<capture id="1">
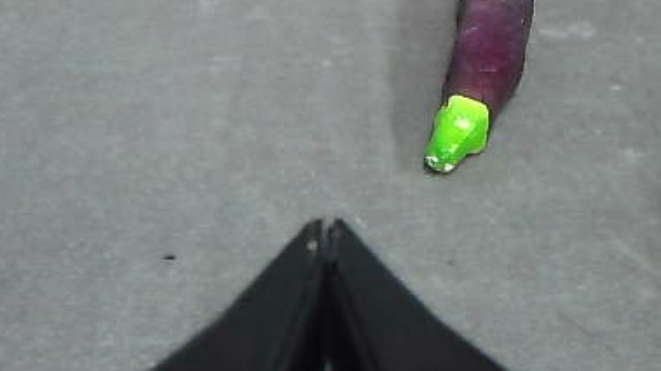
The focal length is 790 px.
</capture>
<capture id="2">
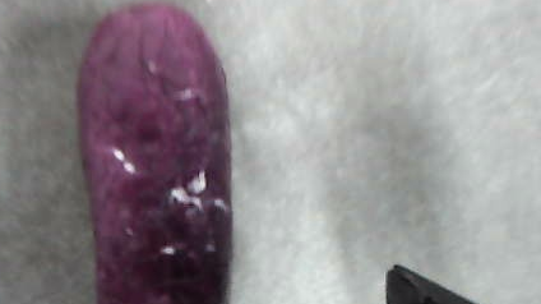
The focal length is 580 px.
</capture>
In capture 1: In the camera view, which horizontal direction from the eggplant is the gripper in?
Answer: Left
